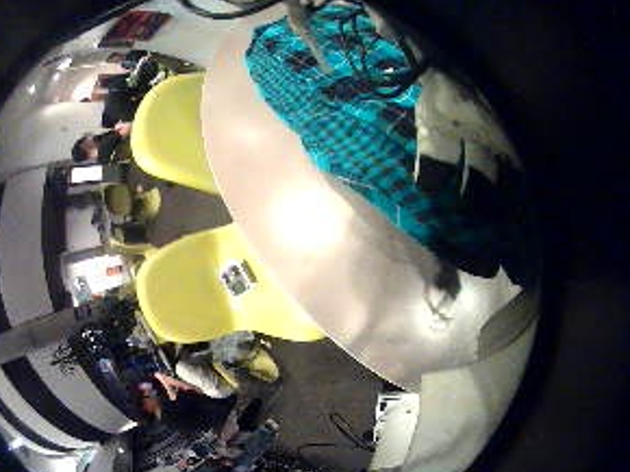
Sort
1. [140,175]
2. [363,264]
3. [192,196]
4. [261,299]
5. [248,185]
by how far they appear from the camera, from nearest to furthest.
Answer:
1. [363,264]
2. [248,185]
3. [261,299]
4. [192,196]
5. [140,175]

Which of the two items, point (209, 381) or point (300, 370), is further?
point (300, 370)

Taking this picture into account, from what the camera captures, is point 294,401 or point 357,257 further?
point 294,401

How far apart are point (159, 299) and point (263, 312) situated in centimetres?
43.3

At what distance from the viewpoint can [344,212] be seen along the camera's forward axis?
16.8 cm

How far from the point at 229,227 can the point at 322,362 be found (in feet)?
3.685

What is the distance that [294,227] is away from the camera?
0.186 meters

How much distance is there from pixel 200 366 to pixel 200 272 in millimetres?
769

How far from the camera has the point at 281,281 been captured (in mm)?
196

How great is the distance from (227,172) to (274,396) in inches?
61.97

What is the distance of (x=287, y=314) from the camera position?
1.776 ft

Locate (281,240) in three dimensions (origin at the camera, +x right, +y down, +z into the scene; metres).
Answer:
(-0.039, 0.005, 0.193)

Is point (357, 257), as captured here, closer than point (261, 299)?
Yes

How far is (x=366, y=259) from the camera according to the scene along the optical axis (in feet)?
0.536

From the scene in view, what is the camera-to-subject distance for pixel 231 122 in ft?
0.679

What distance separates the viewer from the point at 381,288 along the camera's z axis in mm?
159

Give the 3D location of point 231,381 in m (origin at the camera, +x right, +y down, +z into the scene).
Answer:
(-0.488, 0.993, 0.721)

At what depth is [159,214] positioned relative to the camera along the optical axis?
174.6 centimetres

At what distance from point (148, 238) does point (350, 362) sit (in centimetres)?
360.0

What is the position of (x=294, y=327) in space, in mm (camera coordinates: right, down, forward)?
(-56, 323, 526)

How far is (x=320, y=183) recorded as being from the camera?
17.4 cm

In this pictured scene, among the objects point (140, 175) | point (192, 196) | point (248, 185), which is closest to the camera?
point (248, 185)

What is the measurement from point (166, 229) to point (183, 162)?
2.258m
